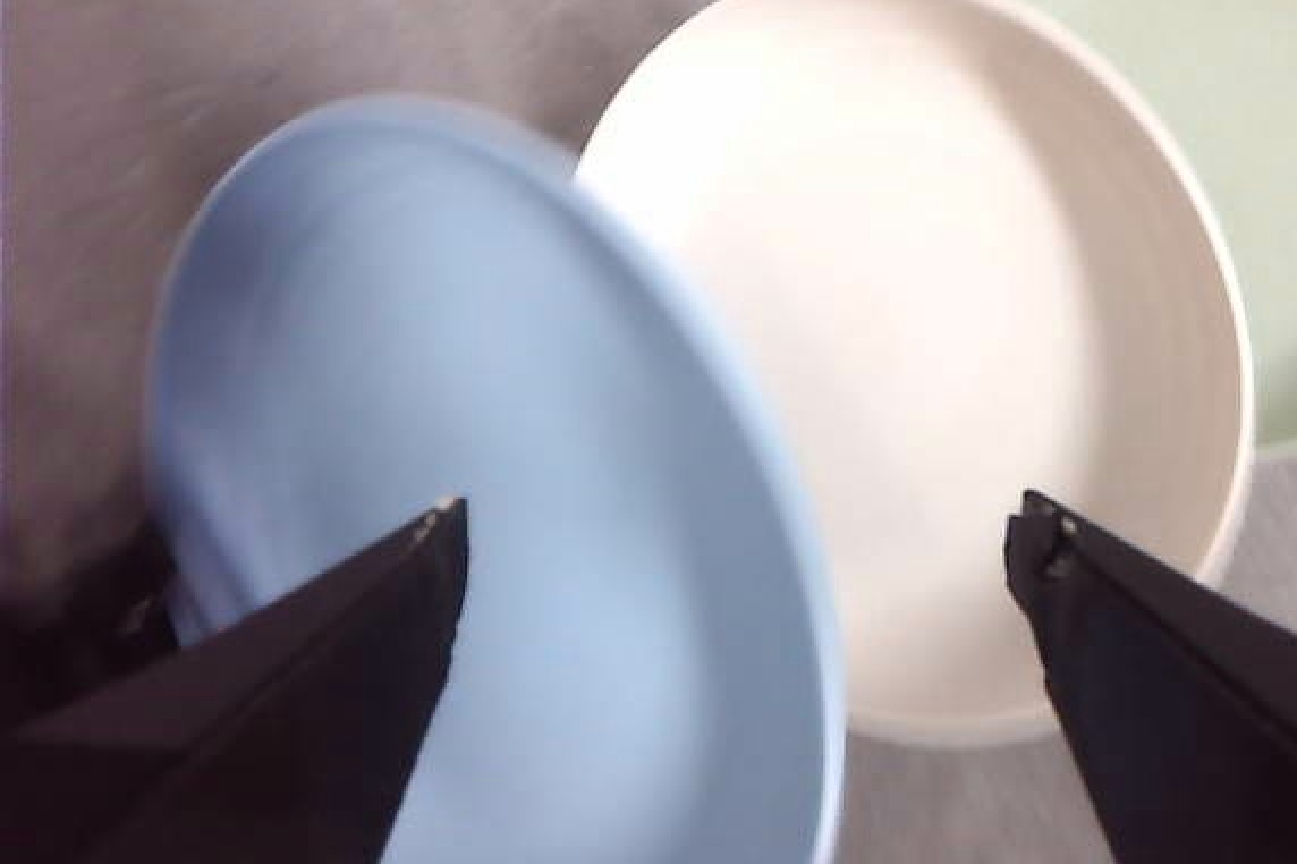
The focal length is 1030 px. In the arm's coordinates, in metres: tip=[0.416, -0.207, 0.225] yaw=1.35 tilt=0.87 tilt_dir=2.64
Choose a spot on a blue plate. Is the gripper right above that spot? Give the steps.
Blue plate: pixel (456, 459)
Going straight down, the gripper lands at: (595, 655)
Gap right in the image ≈ -0.033 m
Gap up in the image ≈ 0.043 m
Image right, in the arm's axes = (cos(yaw), sin(yaw)) = (cos(1.35), sin(1.35)) = (0.219, 0.976)
Image up, in the arm's axes = (-sin(yaw), cos(yaw)) = (-0.976, 0.219)
Move = gap right * image right + gap up * image up = -0.033 * (0.219, 0.976) + 0.043 * (-0.976, 0.219) = (-0.049, -0.023) m
Target = tip + move = (0.416, -0.207) + (-0.049, -0.023) = (0.367, -0.230) m
Length of the move = sqrt((-0.049)^2 + (-0.023)^2) = 0.054 m
Lined up (within 0.02 m)? 0.054 >= 0.02, so no
